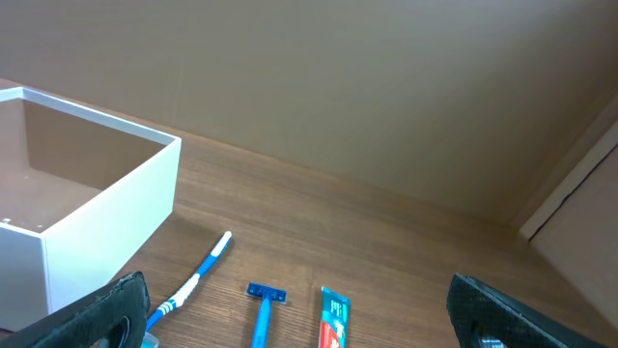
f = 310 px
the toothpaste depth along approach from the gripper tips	16.9 centimetres
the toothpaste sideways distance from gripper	right by 3.0 centimetres
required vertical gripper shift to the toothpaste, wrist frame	down by 18.8 centimetres
